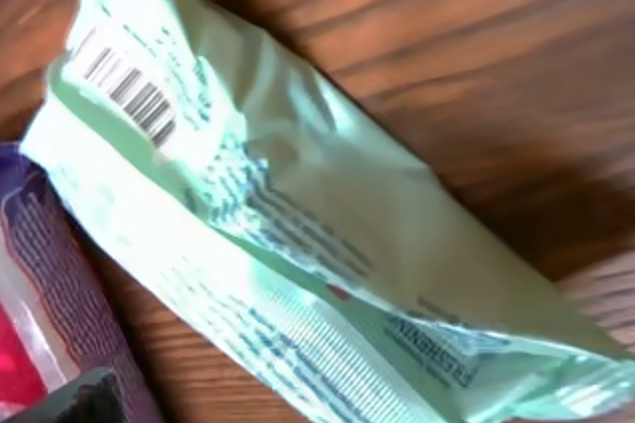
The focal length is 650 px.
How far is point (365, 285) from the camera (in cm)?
10.7
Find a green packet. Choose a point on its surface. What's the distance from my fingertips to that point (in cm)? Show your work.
Where the fingertips would meet: pixel (393, 406), depth ≈ 9.5 cm
Green packet: pixel (243, 189), depth ≈ 11.1 cm
Ahead = object depth - fingertip depth = 11.1 - 9.5 = 1.6 cm
Right of the fingertips ≈ -2.6 cm
Down from the fingertips ≈ -3.1 cm
Total distance = sqrt(ahead^2 + right^2 + down^2) = sqrt(1.6^2 + (-2.6)^2 + (-3.1)^2) = 4.4 cm
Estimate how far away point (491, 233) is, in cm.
12.8
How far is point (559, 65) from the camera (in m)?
0.111
